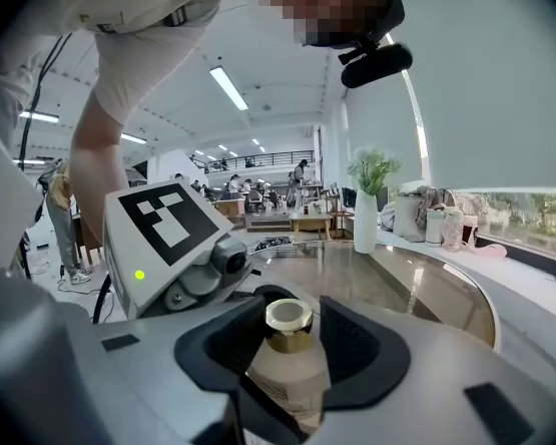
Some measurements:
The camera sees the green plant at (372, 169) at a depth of 1.1 feet.
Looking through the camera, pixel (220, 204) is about 13.2 feet away.
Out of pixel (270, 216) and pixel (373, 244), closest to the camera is pixel (373, 244).
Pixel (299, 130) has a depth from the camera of 13.9 feet.
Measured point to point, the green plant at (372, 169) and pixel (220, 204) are 13.5 feet apart.
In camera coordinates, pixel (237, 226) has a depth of 13.1 feet.
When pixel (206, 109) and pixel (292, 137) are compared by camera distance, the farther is pixel (292, 137).
